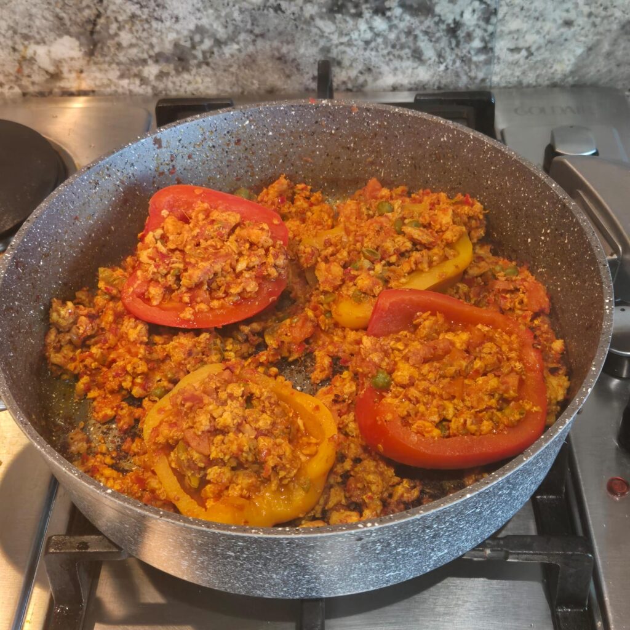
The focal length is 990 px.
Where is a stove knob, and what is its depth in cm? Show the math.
Position in the image: (570, 143)
Edge pixels: (545, 151), (592, 136)
Size in pixels = sqrt((592 - 545)**2 + (151 - 136)**2) = 49 px
Physical size ~ 2.9 cm
Depth = focal length * physical size / size in pixels = 990 * 2.9 / 49 = 58.6 cm
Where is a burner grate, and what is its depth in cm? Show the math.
Position in the image: (425, 102)
Edge pixels: (158, 102), (493, 104)
Size in pixels = sqrt((493 - 158)**2 + (104 - 102)**2) = 335 px
Physical size ~ 20.0 cm
Depth = focal length * physical size / size in pixels = 990 * 20.0 / 335 = 59.1 cm
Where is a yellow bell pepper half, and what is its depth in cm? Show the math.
Position in the image: (266, 498)
Edge pixels: (154, 469), (334, 458)
Size in pixels = sqrt((334 - 154)**2 + (469 - 458)**2) = 180 px
Physical size ~ 8.2 cm
Depth = focal length * physical size / size in pixels = 990 * 8.2 / 180 = 45.1 cm
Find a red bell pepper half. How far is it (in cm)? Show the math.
Position in the image: (459, 446)
Edge pixels: (379, 295), (499, 459)
Size in pixels = sqrt((499 - 379)**2 + (459 - 295)**2) = 203 px
Physical size ~ 9.5 cm
Depth = focal length * physical size / size in pixels = 990 * 9.5 / 203 = 46.3 cm
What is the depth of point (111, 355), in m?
0.509
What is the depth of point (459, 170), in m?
0.541
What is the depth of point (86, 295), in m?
0.527
